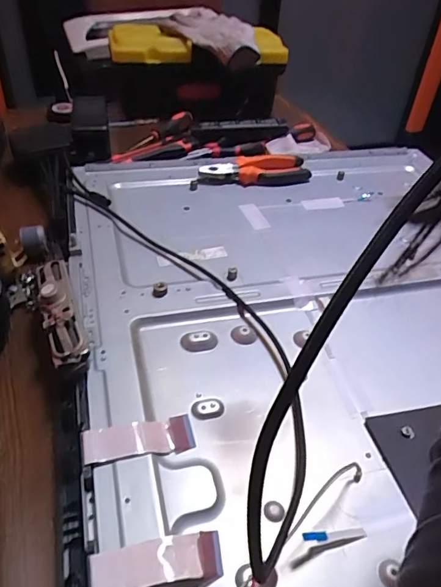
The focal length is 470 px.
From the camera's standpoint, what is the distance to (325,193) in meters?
0.655

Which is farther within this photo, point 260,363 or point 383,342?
point 383,342

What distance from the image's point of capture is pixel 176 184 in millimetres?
638

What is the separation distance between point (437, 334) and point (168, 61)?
23.32 inches

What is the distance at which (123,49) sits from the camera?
0.730 meters

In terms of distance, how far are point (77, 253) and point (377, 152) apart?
1.624 ft

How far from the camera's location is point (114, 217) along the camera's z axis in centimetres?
55.1

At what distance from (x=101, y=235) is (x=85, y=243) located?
2.3 centimetres

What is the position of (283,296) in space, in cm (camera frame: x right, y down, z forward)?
(6.4, 0.3, 48.1)

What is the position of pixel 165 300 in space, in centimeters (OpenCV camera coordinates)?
(-5.3, 0.7, 45.9)

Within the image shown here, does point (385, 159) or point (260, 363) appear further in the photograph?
point (385, 159)

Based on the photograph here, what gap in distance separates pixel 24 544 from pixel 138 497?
80 mm

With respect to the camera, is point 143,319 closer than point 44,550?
No

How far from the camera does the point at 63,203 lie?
56.0cm

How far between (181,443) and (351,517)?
12.9 centimetres

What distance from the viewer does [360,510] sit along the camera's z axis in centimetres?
32.8

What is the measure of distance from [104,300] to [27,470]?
165 mm

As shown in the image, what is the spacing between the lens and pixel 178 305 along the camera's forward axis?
0.458m

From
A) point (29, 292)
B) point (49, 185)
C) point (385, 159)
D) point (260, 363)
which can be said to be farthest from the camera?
point (385, 159)

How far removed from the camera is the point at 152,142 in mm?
718

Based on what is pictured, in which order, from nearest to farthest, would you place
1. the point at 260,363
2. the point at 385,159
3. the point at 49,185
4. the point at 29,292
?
the point at 260,363 → the point at 29,292 → the point at 49,185 → the point at 385,159

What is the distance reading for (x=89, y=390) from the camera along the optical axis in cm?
37.2

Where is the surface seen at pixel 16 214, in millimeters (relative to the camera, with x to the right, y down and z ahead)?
(-261, -101, 604)
